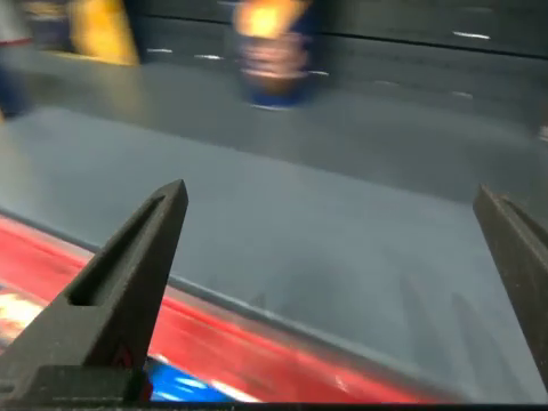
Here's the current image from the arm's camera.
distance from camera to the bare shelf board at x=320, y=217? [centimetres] About 25.8 cm.
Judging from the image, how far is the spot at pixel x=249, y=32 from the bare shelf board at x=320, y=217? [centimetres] About 19.6 cm.
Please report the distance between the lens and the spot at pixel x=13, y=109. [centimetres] About 39.7 cm.
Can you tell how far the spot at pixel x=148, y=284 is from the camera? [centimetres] About 9.5 cm.
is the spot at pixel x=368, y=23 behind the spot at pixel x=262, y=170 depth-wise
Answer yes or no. Yes.
